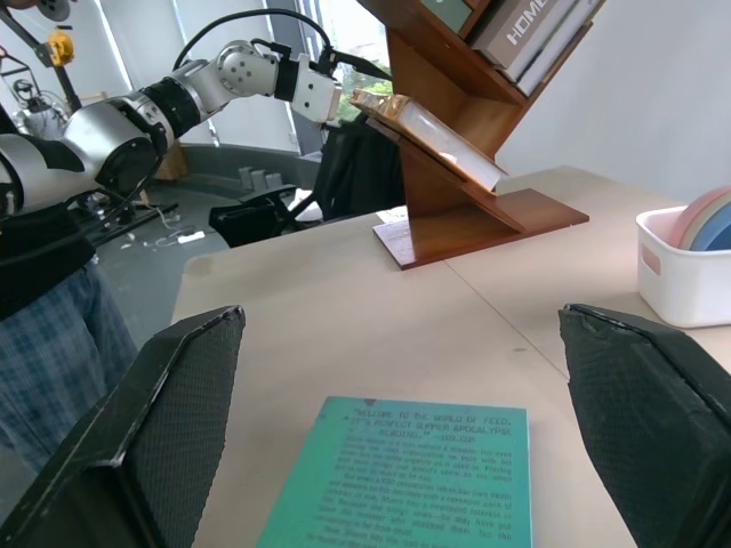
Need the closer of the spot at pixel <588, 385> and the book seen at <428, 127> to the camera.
spot at pixel <588, 385>
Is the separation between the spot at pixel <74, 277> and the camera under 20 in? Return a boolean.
false
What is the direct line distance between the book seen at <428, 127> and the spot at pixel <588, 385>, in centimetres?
48.2
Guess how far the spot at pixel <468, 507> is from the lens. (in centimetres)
25.5
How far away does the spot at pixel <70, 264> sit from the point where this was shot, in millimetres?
731
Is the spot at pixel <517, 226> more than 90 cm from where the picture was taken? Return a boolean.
false
